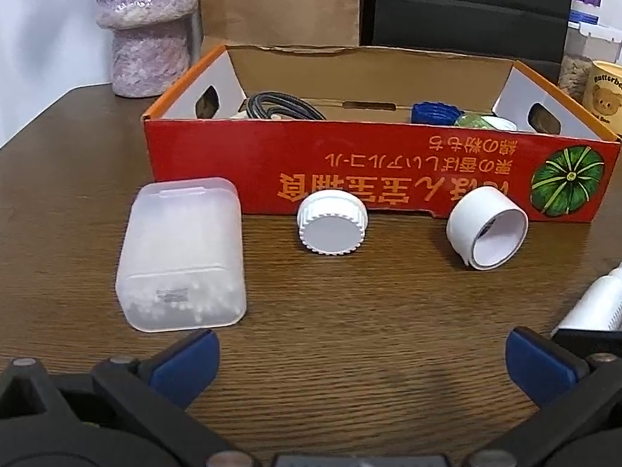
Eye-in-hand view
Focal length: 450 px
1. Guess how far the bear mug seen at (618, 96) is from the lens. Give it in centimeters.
48.3 centimeters.
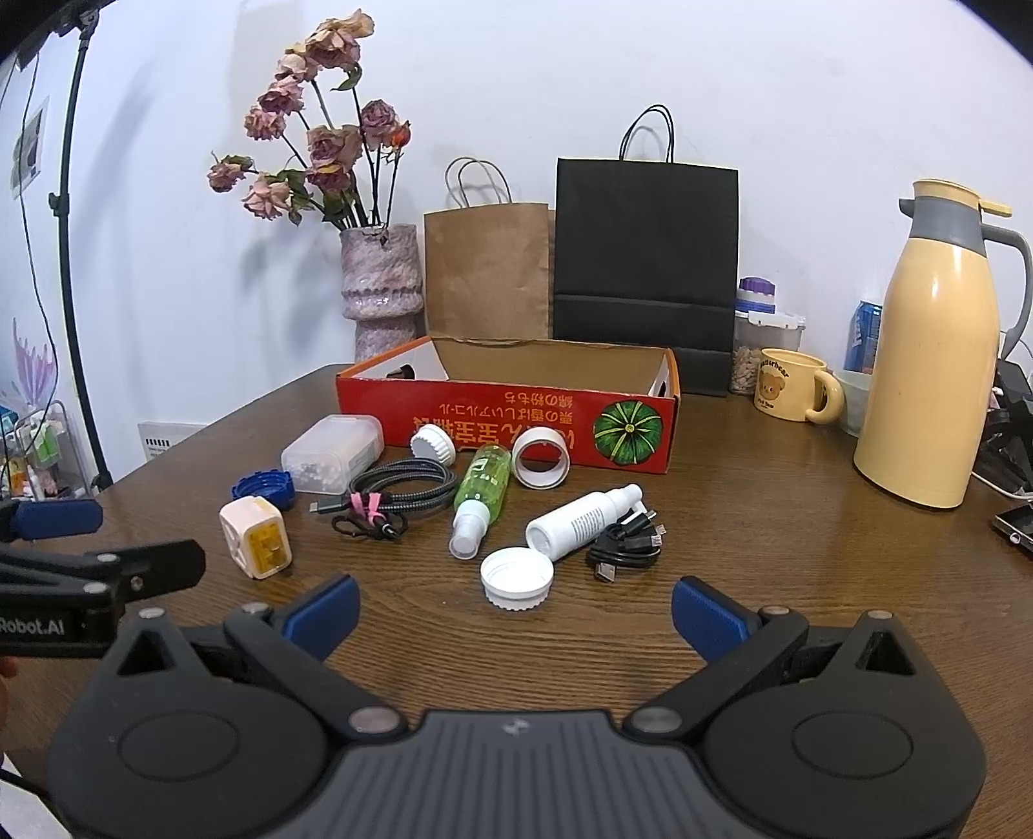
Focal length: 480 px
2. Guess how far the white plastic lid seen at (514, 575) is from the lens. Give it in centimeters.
25.9 centimeters.
